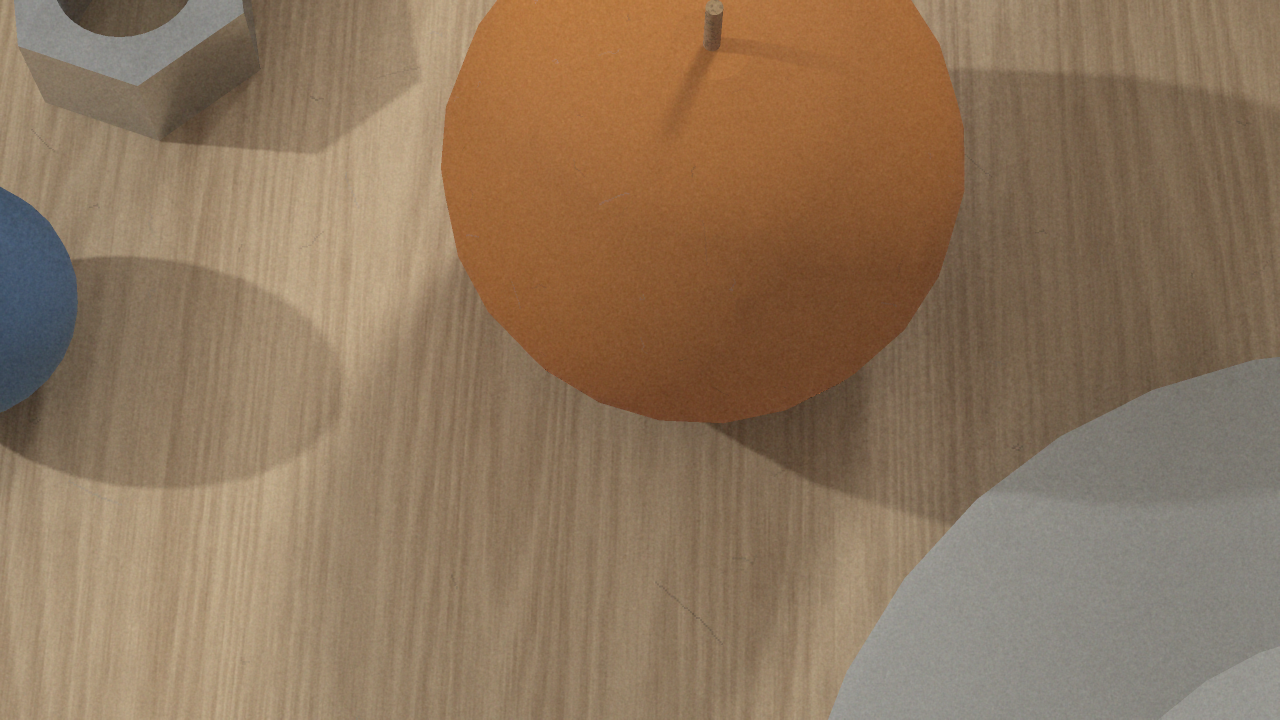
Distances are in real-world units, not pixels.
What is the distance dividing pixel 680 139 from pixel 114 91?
0.118 meters

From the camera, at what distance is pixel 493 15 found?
35.5cm

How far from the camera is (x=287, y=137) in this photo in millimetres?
412

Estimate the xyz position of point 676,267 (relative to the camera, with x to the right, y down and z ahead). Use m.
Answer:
(0.005, -0.013, 0.332)

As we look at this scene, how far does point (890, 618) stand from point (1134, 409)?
2.12 inches

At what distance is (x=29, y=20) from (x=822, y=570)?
0.537 ft

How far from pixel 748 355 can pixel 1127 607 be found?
0.259 ft

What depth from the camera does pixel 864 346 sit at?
0.351 metres

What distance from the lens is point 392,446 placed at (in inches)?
15.36

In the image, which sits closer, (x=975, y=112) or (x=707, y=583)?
(x=707, y=583)

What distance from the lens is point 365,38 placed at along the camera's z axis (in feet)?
1.375

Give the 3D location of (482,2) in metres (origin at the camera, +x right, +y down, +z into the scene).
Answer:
(-0.029, -0.065, 0.422)

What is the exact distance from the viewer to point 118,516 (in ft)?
1.264

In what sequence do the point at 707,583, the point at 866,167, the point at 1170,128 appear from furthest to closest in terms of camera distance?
the point at 1170,128
the point at 707,583
the point at 866,167

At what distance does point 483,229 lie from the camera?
1.139 ft

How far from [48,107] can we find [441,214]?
73 mm

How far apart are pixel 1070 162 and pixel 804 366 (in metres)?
0.090

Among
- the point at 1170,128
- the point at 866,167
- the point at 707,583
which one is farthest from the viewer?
the point at 1170,128

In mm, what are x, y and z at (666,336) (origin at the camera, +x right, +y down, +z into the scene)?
(4, -3, 339)

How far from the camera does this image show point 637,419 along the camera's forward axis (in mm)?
392

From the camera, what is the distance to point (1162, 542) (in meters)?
0.373

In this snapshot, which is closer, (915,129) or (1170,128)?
(915,129)
